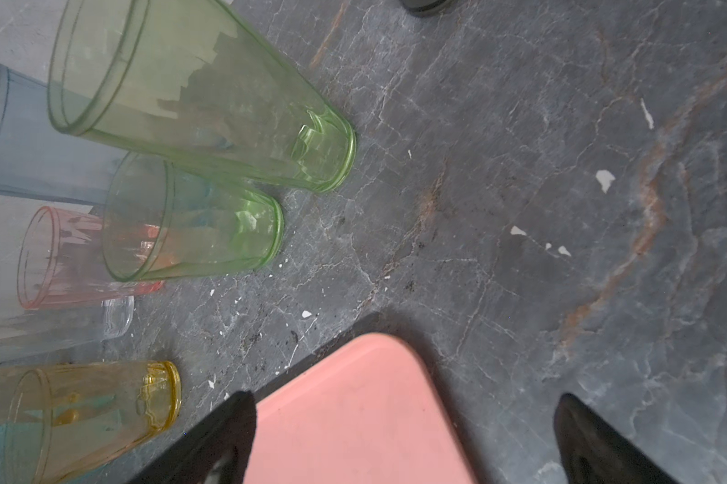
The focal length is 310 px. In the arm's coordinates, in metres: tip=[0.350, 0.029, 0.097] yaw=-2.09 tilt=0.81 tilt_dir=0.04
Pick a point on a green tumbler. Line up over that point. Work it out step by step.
Green tumbler: at (170, 82)
Spot straight below the gripper: (476, 356)
Error right in the picture ≈ -0.083 m
Error up in the picture ≈ 0.109 m
Picture right, in the arm's axes = (cos(yaw), sin(yaw)) = (cos(-2.09), sin(-2.09)) = (-0.496, -0.868)
Picture up, in the arm's axes = (-sin(yaw), cos(yaw)) = (0.868, -0.496)
Move = error right × picture right + error up × picture up = -0.083 × (-0.496, -0.868) + 0.109 × (0.868, -0.496) = (0.136, 0.018) m
Target = tip + move = (0.350, 0.029) + (0.136, 0.018) = (0.486, 0.047) m
Length of the move = √(0.136² + 0.018²) = 0.137 m
Lined up to begin with (within 0.02 m)? 0.137 ≥ 0.02, so no
